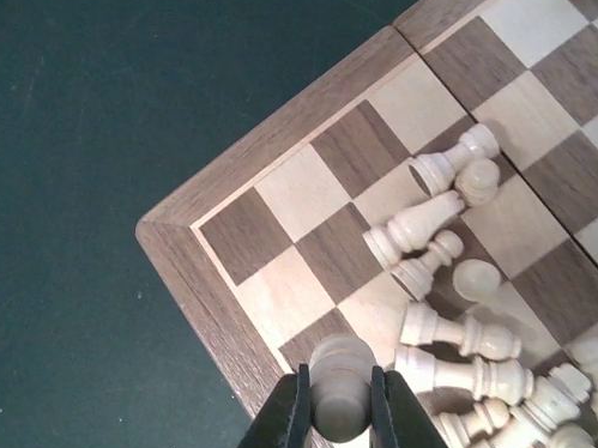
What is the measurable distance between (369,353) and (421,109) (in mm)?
113

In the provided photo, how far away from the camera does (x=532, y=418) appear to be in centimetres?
15.2

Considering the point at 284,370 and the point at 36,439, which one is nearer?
the point at 284,370

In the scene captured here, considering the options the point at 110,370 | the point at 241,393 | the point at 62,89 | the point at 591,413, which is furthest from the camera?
the point at 62,89

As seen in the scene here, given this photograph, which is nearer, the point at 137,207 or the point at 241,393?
the point at 241,393

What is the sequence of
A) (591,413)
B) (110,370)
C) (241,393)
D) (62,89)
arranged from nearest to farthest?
1. (591,413)
2. (241,393)
3. (110,370)
4. (62,89)

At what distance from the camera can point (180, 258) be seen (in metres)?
0.20

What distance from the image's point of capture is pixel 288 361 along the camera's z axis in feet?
0.62

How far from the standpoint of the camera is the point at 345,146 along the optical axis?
19.3 cm

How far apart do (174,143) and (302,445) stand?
0.20 m

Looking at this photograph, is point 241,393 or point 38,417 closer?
point 241,393

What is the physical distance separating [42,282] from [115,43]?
0.13 metres

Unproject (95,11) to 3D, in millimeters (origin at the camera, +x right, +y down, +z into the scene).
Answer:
(-110, -115, 261)

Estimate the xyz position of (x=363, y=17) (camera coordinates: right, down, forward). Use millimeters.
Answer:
(31, -99, 225)

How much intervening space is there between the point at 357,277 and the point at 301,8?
0.452 feet

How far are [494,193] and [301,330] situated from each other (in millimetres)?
91

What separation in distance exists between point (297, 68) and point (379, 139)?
2.59 inches

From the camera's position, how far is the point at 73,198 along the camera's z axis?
0.25 m

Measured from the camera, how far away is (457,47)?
18.7 cm

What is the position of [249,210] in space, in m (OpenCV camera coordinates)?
(-0.020, -0.006, 0.200)

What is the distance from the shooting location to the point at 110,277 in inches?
9.38

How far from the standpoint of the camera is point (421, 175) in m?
0.17

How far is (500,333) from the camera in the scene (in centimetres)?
16.0
